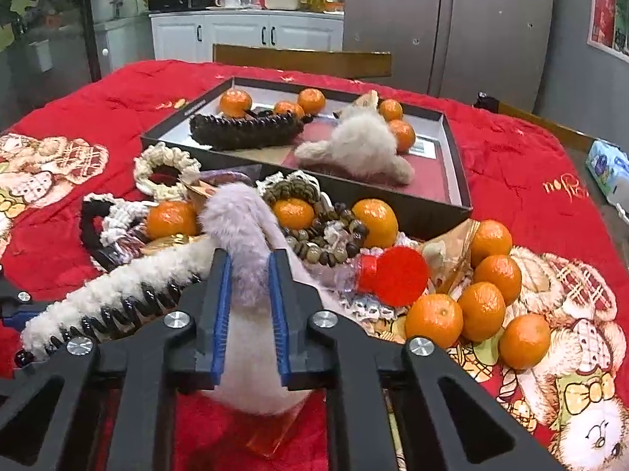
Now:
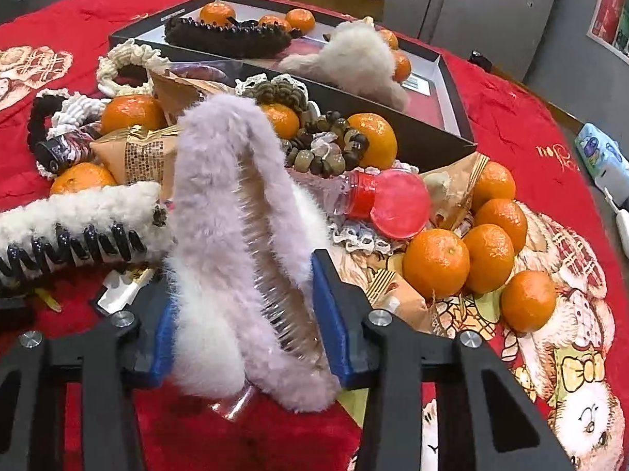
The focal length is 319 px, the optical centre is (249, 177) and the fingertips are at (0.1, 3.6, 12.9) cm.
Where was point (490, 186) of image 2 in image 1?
[486, 244]
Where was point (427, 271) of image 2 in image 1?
[424, 331]
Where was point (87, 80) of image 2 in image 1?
[124, 177]
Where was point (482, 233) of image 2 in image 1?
[474, 292]
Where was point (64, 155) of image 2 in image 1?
[120, 260]
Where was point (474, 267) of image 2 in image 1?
[468, 322]
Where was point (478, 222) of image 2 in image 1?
[475, 279]
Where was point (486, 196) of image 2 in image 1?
[484, 253]
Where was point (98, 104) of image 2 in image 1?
[140, 207]
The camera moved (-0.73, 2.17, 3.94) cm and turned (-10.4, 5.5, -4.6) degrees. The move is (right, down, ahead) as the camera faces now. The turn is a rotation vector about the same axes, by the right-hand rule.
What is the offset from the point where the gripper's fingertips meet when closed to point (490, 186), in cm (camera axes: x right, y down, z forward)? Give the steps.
Match in image 1: (486, 244)
Lens distortion: significant, but it mostly cancels in the depth
Corrected for the turn = (486, 244) rotated by (10.4, -5.5, 4.6) degrees = (433, 199)
Shift in x = 433 - 490 = -57 px
Pixels from centre = 433 - 249 = 184 px
Depth = (focal length * move right - pixels from centre * move ahead) / shift = (319 * (-0.73) - 184 * 3.94) / (-57) = (-232.87 - 724.96) / (-57) = -957.83 / (-57) = 16.8 cm
Right of the camera ≈ 16.0 cm
Down from the camera ≈ 0.6 cm
Offset = (right, down, depth) - fingertips = (16.0, 0.6, 16.8) - (0.1, 3.6, 12.9) = (15.9, -3.0, 3.9) cm
Is that point where the fingertips would close? no
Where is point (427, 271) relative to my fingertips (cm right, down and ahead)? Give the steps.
Match in image 1: (424, 331)
Lens distortion: too large to triangulate
Depth by eye ≈ 13.4 cm
Right of the camera ≈ 8.7 cm
Down from the camera ≈ 4.6 cm
Offset = (right, down, depth) - fingertips = (8.7, 4.6, 13.4) - (0.1, 3.6, 12.9) = (8.6, 1.0, 0.5) cm
Is that point where the fingertips would close? no
